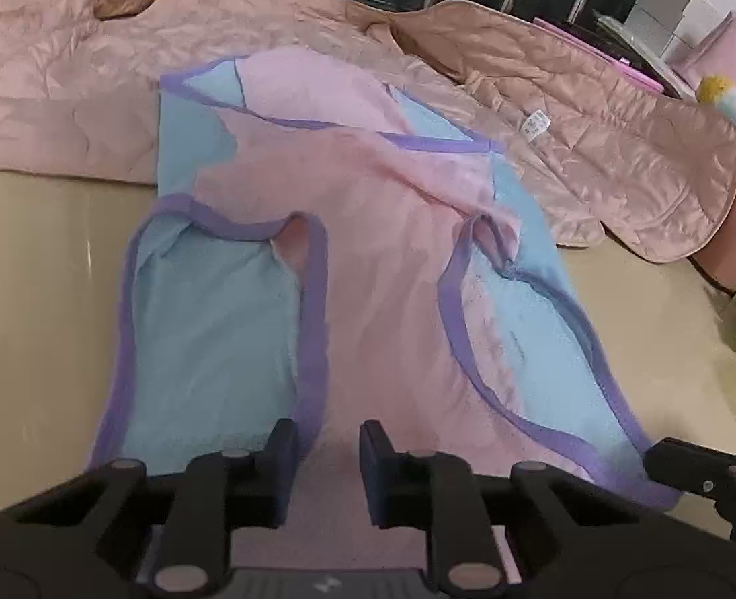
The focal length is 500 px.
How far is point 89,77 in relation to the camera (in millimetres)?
322

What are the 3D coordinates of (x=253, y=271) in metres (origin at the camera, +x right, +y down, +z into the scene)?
(-0.052, -0.013, 0.226)

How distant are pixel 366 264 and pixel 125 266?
0.119m

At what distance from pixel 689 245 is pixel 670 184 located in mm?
84

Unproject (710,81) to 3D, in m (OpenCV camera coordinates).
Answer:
(0.444, -0.277, 0.489)

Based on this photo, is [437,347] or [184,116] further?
[184,116]

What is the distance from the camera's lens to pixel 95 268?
0.670 feet

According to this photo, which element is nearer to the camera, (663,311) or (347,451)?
(347,451)

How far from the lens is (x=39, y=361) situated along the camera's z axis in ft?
0.528

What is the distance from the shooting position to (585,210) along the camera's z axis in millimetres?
414

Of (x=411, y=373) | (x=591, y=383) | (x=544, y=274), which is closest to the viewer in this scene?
(x=411, y=373)

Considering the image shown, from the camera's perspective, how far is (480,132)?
0.487 m

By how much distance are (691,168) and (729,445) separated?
335 mm

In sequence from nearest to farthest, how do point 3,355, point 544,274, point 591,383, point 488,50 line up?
point 3,355 → point 591,383 → point 544,274 → point 488,50

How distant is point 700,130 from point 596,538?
0.564 meters

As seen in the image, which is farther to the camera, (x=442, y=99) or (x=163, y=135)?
(x=442, y=99)

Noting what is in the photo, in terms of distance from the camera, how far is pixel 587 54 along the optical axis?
56.8 cm

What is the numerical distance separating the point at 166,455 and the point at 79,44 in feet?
1.363

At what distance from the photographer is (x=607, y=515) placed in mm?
75

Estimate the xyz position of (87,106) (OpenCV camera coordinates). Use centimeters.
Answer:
(-18.9, -13.4, 28.7)

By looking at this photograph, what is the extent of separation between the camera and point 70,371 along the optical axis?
16.4cm

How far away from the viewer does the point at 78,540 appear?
2.30 inches

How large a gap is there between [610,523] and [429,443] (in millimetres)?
115
